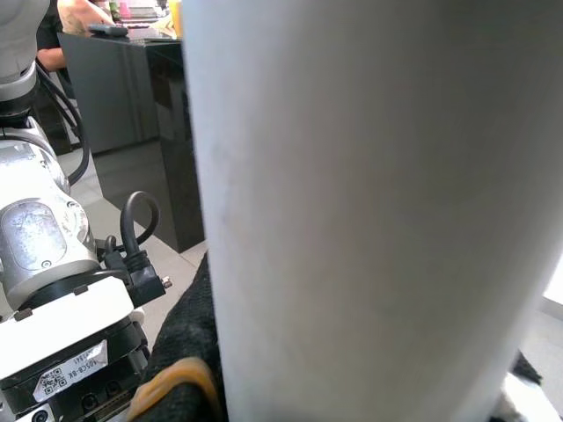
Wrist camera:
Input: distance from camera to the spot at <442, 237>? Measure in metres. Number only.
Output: 0.044
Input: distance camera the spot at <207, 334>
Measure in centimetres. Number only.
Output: 6.7
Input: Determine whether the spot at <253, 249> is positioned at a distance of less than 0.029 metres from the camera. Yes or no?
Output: No.
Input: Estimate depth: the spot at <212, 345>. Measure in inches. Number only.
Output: 2.6
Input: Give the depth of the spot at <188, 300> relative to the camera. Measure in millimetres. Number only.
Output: 74
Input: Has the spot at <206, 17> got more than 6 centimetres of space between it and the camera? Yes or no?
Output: No.
